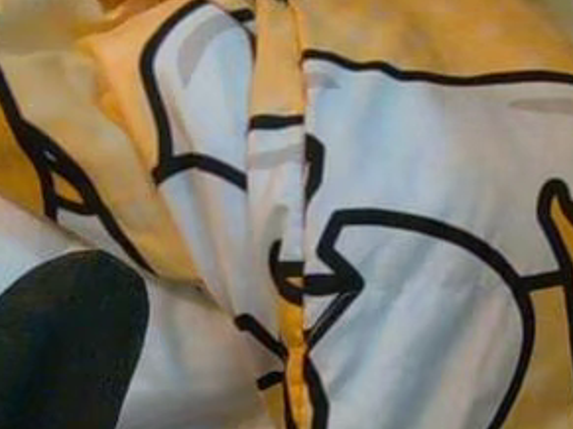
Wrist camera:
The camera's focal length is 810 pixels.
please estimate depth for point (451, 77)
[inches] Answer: 13.1 inches
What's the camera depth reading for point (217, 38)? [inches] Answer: 12.8 inches
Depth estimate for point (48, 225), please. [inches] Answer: 13.0 inches
